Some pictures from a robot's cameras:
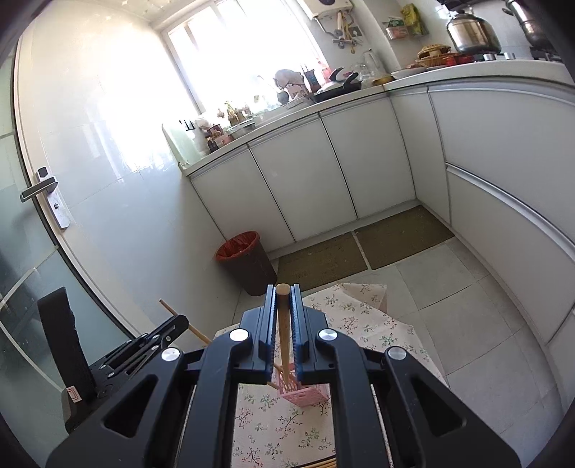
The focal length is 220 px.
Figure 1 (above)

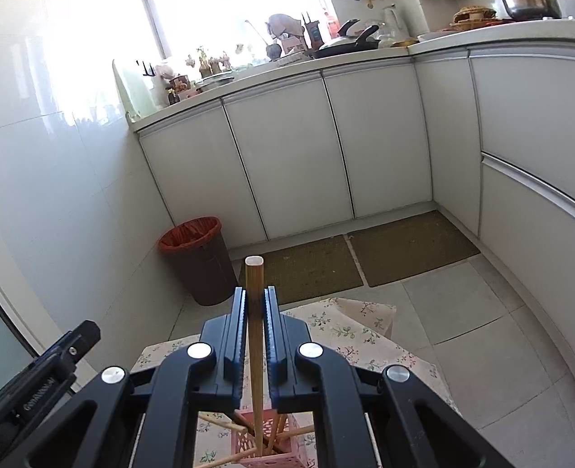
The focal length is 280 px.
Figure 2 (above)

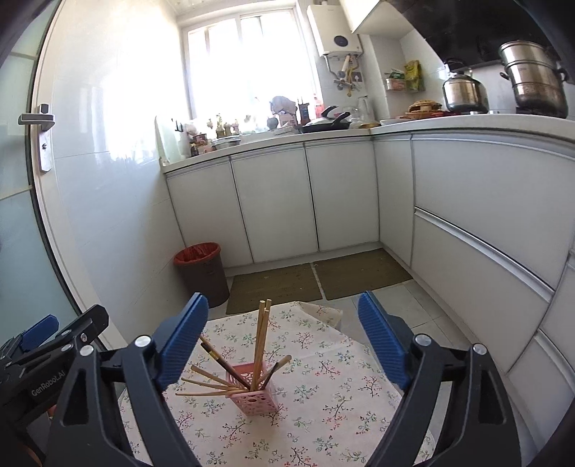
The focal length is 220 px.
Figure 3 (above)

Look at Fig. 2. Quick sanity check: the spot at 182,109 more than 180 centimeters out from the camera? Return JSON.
{"result": false}
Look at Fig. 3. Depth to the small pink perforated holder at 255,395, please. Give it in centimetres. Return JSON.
{"result_cm": 30}
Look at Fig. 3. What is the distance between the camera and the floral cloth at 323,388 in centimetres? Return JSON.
{"result_cm": 37}
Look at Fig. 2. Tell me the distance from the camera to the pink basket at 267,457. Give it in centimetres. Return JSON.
{"result_cm": 23}
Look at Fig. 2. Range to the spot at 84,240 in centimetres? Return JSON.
{"result_cm": 64}
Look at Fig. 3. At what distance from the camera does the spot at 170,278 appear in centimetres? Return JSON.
{"result_cm": 103}
